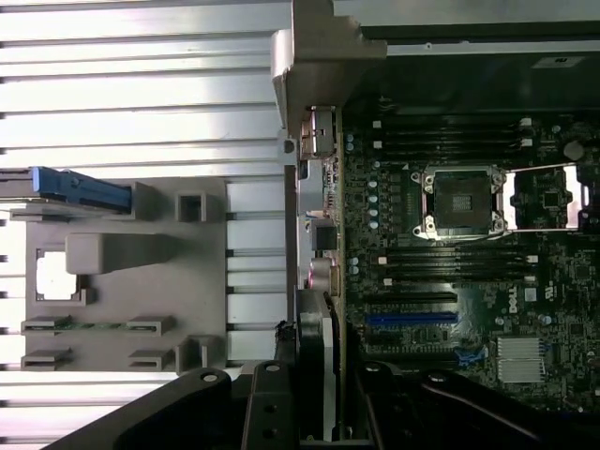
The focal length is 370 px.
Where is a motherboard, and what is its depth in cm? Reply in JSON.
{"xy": [470, 222], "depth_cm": 37.2}
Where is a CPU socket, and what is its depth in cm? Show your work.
Pixel: (461, 197)
Opposite edges: (422, 202), (502, 202)
Size in the image = 502 - 422 = 80 px
Actual size ~ 8.0 cm
Distance from the camera = focal length * actual size / size in the image = 370 * 8.0 / 80 = 37.0 cm
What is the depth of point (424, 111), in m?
0.370
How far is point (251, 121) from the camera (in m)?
0.401
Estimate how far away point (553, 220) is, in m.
0.371
